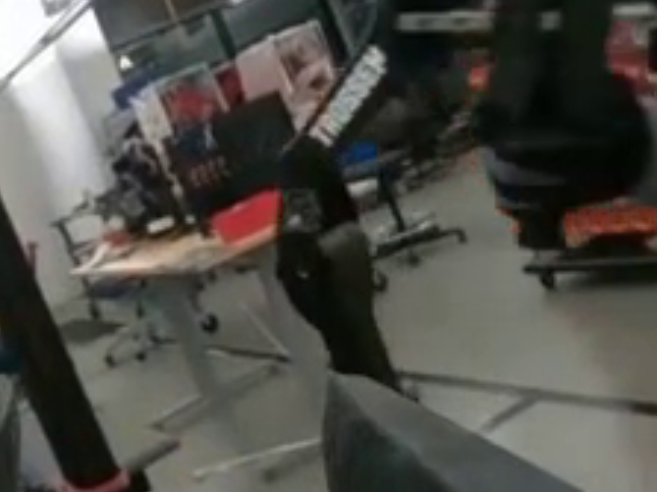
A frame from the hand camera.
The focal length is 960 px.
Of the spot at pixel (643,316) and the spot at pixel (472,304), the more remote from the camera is the spot at pixel (472,304).
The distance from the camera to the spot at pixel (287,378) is 460 centimeters.
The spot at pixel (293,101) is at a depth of 366 centimeters.
